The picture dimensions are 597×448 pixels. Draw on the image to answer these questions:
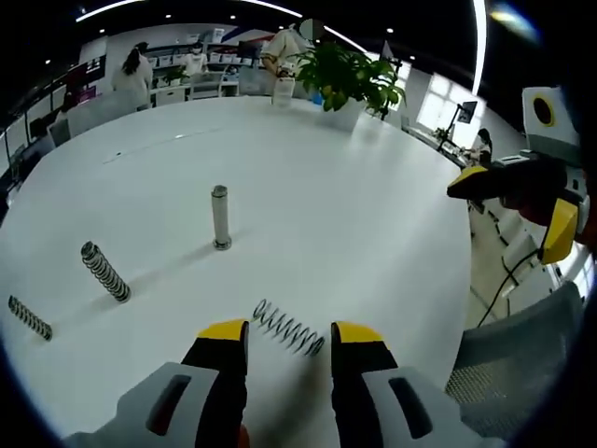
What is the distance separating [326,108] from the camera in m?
0.548

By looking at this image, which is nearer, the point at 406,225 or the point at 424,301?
the point at 424,301

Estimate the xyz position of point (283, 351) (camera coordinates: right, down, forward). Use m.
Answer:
(-0.007, 0.080, 0.117)

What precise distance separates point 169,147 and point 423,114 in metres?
5.628

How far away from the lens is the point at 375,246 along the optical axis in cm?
21.1

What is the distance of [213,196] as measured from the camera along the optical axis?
0.430 feet

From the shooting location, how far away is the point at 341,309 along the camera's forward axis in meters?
0.149

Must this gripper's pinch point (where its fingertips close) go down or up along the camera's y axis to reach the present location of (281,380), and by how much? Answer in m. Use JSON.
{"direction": "down", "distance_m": 0.037}

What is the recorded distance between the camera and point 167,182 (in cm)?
22.1

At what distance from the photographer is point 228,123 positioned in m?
0.447

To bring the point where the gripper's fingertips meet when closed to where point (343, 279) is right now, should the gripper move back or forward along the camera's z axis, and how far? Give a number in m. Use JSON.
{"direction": "forward", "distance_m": 0.055}

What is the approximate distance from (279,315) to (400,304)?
116 millimetres

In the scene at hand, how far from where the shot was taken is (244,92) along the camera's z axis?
1830mm

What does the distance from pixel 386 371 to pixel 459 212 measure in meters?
0.514

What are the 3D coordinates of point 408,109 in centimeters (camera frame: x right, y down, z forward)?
(300.5, -324.6, 378.6)

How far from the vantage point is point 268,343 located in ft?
0.390

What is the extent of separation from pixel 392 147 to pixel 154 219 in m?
0.767

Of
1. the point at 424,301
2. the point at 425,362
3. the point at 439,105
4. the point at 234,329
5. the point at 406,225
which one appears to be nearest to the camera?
the point at 234,329

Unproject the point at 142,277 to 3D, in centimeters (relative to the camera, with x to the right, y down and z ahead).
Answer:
(-12.7, 3.7, 12.7)

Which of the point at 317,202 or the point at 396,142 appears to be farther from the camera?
the point at 396,142

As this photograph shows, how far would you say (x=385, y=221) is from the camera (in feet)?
0.827

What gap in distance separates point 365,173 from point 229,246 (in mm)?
306

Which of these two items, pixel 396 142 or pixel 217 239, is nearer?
pixel 217 239

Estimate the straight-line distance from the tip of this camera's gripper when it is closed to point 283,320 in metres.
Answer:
0.022

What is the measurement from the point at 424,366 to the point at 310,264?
0.484ft

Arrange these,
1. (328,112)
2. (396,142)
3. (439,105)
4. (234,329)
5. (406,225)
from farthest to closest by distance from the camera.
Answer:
(439,105) → (396,142) → (328,112) → (406,225) → (234,329)

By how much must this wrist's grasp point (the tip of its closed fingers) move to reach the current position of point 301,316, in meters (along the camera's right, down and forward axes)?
(0.002, 0.004, 0.023)
